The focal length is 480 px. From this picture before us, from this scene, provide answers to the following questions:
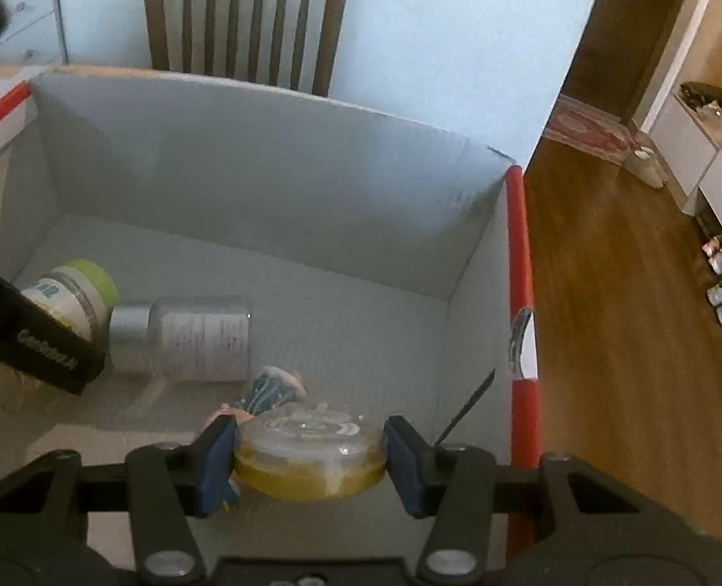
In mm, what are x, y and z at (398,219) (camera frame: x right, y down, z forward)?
(20, -40, 254)

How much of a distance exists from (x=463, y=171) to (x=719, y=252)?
2.17 metres

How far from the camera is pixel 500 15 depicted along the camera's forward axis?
891 mm

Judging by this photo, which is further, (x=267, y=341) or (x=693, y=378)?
(x=693, y=378)

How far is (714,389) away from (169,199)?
178.2 centimetres

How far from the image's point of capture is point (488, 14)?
894mm

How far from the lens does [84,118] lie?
229 millimetres

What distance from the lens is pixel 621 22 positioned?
6.590ft

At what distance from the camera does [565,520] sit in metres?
0.07

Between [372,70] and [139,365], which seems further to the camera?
[372,70]

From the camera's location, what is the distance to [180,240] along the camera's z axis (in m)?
0.28

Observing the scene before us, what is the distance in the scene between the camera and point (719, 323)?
1544 mm

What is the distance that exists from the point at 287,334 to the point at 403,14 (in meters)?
0.93

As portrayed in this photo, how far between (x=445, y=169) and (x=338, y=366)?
115 mm

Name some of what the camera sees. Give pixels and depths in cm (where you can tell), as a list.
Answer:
- silver-capped bottle (187,336): 20.2 cm
- clear lid (310,455)

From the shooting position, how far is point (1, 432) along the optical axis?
0.18 meters

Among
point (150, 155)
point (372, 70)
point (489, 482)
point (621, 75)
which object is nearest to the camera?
point (489, 482)

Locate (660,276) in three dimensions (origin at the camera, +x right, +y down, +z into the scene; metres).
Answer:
(1.204, -0.078, 1.641)
